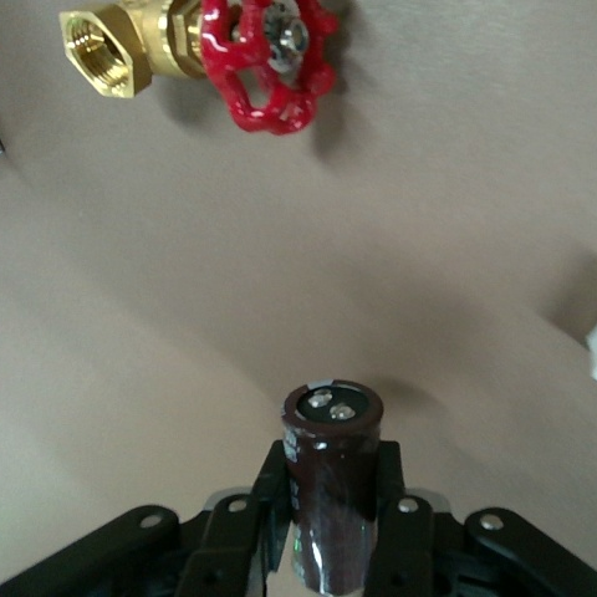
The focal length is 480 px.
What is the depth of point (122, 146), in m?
0.185
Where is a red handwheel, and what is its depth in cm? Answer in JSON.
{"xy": [274, 37], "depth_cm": 12.2}
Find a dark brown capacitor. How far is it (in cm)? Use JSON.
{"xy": [331, 417], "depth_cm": 13.9}
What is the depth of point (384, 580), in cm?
8.5
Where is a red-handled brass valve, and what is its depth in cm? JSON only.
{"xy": [124, 42], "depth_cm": 13.4}
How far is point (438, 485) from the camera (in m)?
0.185
